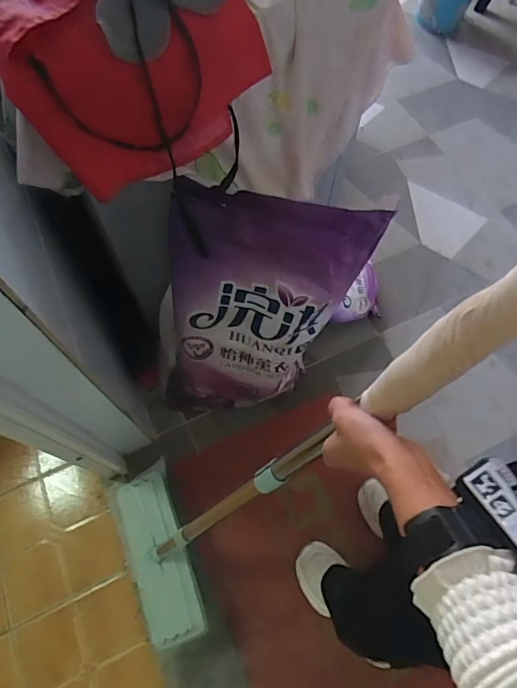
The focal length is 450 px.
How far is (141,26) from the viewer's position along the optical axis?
53.8 centimetres

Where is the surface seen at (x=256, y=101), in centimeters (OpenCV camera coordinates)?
(-0.4, -38.5, 68.9)

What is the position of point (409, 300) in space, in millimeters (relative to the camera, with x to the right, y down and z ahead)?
(476, -144, 1454)

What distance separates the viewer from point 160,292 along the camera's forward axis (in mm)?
989

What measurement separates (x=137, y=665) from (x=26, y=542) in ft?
1.305

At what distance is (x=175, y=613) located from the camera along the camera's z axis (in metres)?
0.978

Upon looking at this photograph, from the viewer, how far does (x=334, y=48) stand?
67.5 cm

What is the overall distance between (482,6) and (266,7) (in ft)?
6.692

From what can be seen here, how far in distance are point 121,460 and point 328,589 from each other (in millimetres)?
568

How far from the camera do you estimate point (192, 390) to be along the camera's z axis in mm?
1093

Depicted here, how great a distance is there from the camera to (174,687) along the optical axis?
1024 millimetres

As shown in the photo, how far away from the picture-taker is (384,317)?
1.430 meters

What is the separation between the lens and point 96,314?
99.2 centimetres

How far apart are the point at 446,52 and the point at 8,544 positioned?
7.327 feet

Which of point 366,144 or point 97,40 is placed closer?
point 97,40

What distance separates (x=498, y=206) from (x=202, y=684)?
64.05 inches

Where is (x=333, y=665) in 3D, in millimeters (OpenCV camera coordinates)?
(163, 703, 1066)

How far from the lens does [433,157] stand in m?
1.640

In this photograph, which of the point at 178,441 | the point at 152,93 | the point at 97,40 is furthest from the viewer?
the point at 178,441

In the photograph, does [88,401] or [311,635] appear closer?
[88,401]

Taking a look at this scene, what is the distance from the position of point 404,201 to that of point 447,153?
275mm

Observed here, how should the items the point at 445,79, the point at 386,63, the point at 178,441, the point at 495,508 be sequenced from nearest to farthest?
1. the point at 495,508
2. the point at 386,63
3. the point at 178,441
4. the point at 445,79

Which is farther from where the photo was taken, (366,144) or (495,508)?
(366,144)
